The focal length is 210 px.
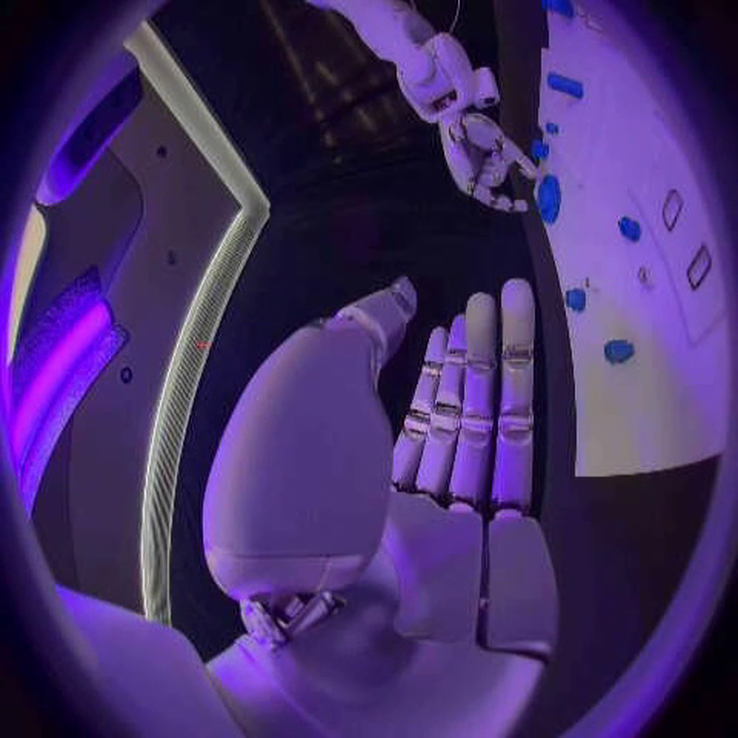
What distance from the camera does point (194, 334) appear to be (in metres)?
1.153

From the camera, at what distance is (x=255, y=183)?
1.500 m

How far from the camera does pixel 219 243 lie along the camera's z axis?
1320 mm

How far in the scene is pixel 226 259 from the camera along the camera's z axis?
1.355 metres

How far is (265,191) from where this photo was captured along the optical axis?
1578 millimetres

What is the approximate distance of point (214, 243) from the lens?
1.284 metres

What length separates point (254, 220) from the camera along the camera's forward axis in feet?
5.093

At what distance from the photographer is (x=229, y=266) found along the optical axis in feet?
4.513

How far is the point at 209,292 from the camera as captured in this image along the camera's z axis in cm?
124.7
